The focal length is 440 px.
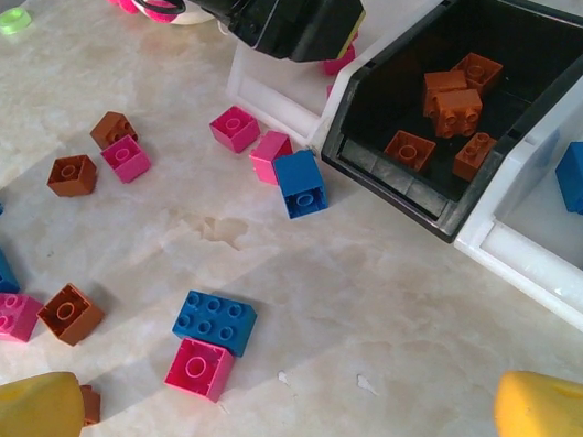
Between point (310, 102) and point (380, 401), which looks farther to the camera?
point (310, 102)

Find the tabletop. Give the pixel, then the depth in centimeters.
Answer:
(397, 326), 28.7 centimeters

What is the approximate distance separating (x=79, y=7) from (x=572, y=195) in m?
0.643

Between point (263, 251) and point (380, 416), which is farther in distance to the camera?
point (263, 251)

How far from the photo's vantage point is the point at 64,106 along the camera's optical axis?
0.483 metres

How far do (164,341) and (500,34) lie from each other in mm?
355

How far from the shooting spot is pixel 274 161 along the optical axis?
344mm

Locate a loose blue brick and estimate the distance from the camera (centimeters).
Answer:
(217,320), 28.9 centimeters

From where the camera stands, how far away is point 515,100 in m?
0.375

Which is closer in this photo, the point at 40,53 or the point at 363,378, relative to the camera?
the point at 363,378

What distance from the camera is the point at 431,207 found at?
0.958ft

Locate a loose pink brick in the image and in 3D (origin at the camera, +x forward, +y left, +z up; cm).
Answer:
[200,368], at (27.4, 5.9, -9.6)

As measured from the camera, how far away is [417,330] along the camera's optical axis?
11.15 inches

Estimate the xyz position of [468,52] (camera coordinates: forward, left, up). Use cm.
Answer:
(38.3, -15.6, 14.6)

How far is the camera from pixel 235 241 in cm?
34.6

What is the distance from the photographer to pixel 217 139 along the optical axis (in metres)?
0.402

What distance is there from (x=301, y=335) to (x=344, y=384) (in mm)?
43

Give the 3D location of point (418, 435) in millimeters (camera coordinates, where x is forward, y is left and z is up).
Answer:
(249, -74, -127)

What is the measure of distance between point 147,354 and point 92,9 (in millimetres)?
513

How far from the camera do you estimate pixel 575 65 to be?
28.5 cm
